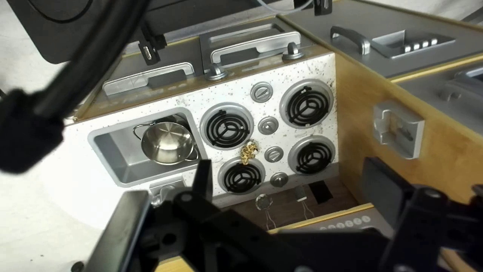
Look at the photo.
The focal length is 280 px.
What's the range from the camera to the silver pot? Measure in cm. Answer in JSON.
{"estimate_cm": 69}
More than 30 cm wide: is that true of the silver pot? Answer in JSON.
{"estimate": false}
